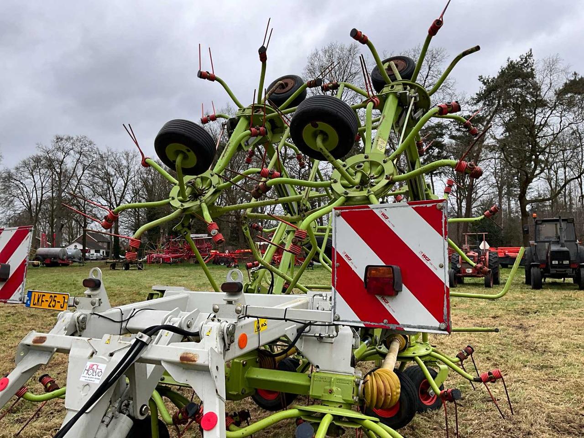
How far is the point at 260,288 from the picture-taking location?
454 centimetres

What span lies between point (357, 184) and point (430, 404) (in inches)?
75.0

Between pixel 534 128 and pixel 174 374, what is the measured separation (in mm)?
23330

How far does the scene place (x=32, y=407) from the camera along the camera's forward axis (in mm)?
3490

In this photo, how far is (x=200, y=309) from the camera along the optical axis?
3.26 meters

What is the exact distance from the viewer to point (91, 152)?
33969 mm

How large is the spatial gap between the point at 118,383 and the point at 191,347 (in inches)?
17.2

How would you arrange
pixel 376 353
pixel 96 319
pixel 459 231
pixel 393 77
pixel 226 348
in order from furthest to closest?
pixel 459 231 > pixel 393 77 > pixel 376 353 > pixel 96 319 > pixel 226 348

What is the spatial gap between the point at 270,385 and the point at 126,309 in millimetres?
1021

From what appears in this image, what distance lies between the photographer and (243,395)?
110 inches

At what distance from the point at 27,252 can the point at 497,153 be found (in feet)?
73.8

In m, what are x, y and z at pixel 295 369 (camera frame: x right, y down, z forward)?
(0.03, 1.22, 3.46)

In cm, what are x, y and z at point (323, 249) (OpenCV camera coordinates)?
(31, 30, 412)

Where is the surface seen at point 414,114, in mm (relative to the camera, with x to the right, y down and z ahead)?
(1227, -1040, 4234)

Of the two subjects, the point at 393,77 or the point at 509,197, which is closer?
the point at 393,77

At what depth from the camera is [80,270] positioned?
2311 cm

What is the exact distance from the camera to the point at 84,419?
5.85ft

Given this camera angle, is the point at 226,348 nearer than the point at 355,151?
Yes

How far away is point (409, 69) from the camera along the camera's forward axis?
4297 millimetres

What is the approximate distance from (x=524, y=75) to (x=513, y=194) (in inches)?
292

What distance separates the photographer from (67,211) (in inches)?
1341

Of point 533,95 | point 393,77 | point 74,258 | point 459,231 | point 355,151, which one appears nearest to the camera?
point 393,77
